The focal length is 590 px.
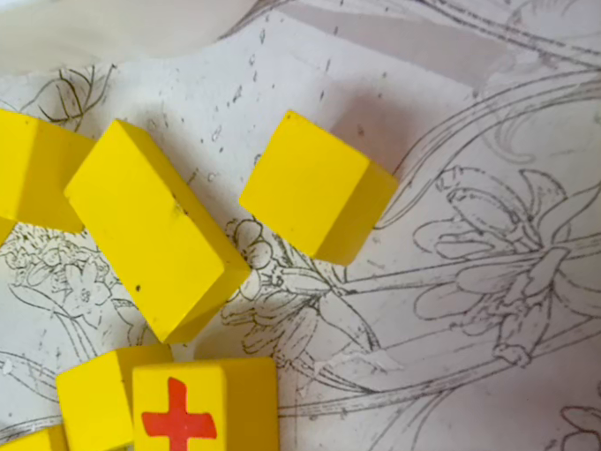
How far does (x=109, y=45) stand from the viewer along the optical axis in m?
0.17

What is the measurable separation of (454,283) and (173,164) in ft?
0.30

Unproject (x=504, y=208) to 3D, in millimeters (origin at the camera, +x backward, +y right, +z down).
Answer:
(-148, 47, -3)

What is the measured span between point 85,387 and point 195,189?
0.06 metres

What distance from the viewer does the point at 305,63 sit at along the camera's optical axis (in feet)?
0.57

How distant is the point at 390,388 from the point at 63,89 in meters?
0.15

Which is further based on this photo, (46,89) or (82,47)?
(46,89)

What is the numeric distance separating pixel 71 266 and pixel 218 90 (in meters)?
0.08

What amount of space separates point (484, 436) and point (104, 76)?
159mm

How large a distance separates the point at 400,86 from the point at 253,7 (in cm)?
5.2

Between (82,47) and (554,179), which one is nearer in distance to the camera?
(554,179)

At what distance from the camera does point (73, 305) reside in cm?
19.9

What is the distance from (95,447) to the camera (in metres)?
0.16

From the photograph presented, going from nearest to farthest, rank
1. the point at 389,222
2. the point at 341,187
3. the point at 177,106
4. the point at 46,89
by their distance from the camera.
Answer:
the point at 341,187, the point at 389,222, the point at 177,106, the point at 46,89

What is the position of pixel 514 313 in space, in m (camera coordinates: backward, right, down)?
(-0.144, 0.049, 0.020)

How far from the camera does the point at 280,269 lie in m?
0.17

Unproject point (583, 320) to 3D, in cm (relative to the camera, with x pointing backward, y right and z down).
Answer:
(-13.8, 6.2, 2.0)

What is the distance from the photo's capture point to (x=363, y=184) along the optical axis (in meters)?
0.14

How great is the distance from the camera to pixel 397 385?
0.498 ft

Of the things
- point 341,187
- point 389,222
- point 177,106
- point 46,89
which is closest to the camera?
point 341,187

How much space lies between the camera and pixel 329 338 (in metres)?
0.16

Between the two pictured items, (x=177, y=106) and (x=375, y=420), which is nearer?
(x=375, y=420)

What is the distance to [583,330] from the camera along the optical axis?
0.452ft
